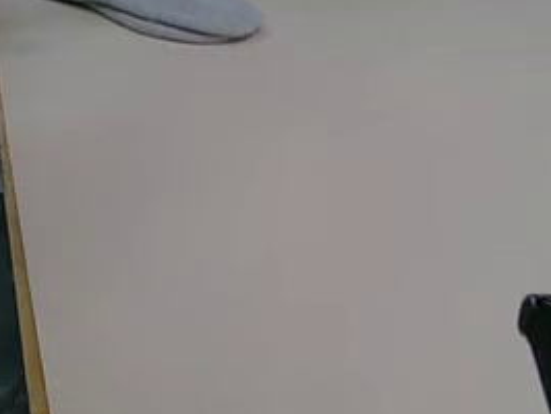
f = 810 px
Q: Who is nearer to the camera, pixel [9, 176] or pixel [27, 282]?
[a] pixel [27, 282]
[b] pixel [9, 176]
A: a
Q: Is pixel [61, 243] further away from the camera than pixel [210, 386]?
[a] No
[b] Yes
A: b
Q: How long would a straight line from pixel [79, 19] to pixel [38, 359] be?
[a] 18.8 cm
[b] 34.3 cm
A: b
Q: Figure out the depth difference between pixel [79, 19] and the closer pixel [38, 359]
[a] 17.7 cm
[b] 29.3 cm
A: b
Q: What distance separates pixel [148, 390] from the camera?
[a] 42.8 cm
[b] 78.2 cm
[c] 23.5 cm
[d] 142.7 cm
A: c
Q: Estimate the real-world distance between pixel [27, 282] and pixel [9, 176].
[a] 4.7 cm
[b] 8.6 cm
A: b
